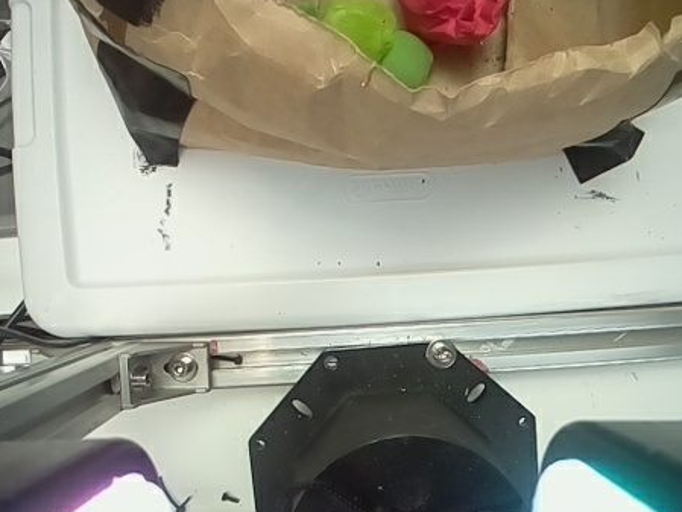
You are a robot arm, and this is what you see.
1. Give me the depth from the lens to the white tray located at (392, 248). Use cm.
approximately 29 centimeters
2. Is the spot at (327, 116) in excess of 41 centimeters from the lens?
no
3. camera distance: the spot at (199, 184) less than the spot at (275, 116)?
no
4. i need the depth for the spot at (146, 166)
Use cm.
approximately 30 centimeters
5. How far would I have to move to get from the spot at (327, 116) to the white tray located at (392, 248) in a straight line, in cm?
approximately 14 centimeters
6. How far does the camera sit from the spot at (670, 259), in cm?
approximately 29 centimeters
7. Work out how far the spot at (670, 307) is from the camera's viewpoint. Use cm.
approximately 30 centimeters
